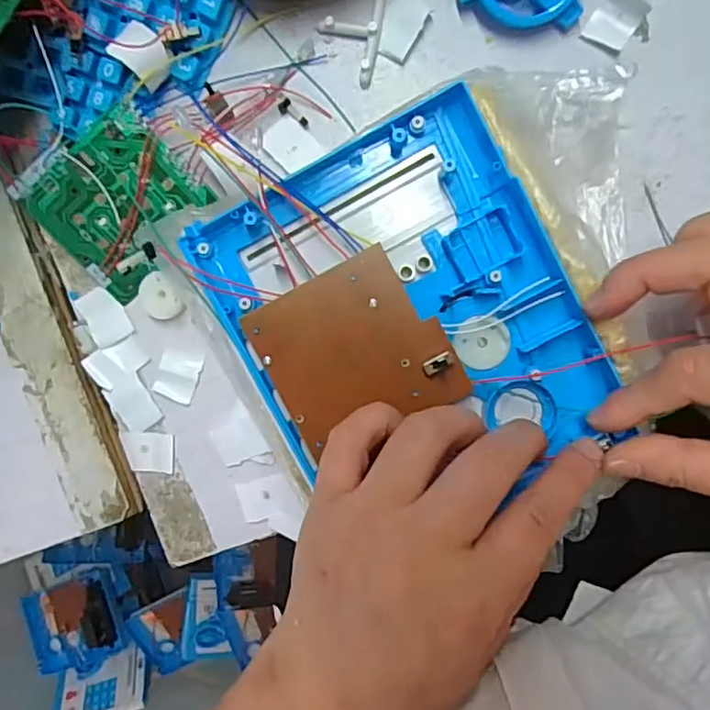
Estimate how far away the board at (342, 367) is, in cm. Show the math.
Endpoints: (367, 248), (453, 404)
Real size ~ 7.5 cm
Size in pixels = sqrt((453 - 367)**2 + (404 - 248)**2) = 178 px
Focal length ~ 590 px
Depth = focal length * real size / size in pixels = 590 * 7.5 / 178 = 24.9 cm
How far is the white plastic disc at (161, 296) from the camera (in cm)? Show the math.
Endpoints: (147, 275), (172, 319)
Real size ~ 2.5 cm
Size in pixels = sqrt((172 - 147)**2 + (319 - 275)**2) = 51 px
Depth = focal length * real size / size in pixels = 590 * 2.5 / 51 = 28.9 cm
